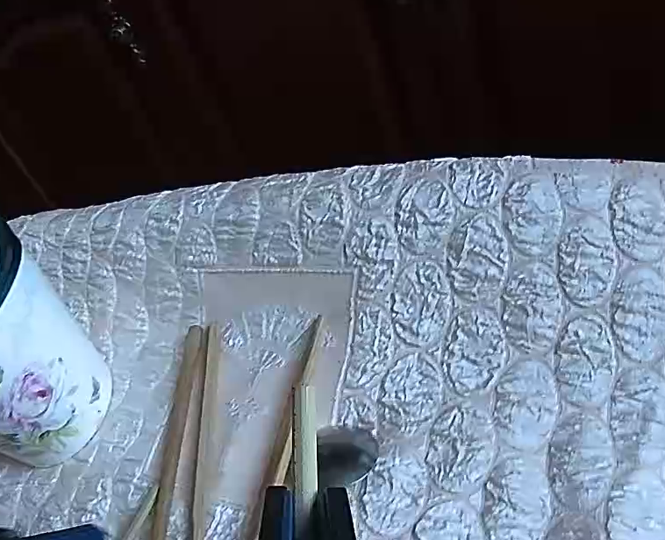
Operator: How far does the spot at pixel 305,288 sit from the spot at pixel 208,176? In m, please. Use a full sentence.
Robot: The straight-line distance between the spot at pixel 208,176 and the spot at pixel 305,288 is 0.682 m.
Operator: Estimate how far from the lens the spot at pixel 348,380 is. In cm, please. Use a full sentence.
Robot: Looking through the camera, the spot at pixel 348,380 is about 26.9 cm away.
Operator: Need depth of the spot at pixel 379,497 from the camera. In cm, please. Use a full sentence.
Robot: The distance between the lens and the spot at pixel 379,497 is 22.4 cm.
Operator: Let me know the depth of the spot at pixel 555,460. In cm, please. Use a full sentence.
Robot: The spot at pixel 555,460 has a depth from the camera of 21.3 cm.
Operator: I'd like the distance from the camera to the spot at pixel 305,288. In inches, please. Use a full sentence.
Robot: In this image, the depth of the spot at pixel 305,288 is roughly 11.7 in.
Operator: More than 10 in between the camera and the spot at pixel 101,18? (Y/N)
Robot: Y
